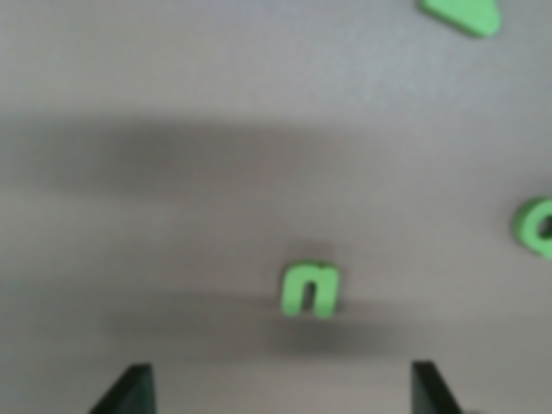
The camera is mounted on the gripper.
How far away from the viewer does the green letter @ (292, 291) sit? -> Approx. 0.189 m
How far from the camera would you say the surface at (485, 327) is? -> Approx. 0.198 m
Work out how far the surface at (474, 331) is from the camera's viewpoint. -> Approx. 0.199 m
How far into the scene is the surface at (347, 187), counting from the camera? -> Approx. 0.187 m
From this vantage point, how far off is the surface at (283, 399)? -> Approx. 0.210 m
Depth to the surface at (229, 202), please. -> Approx. 0.190 m
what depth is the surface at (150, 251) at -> Approx. 0.196 m
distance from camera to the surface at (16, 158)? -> Approx. 0.189 m
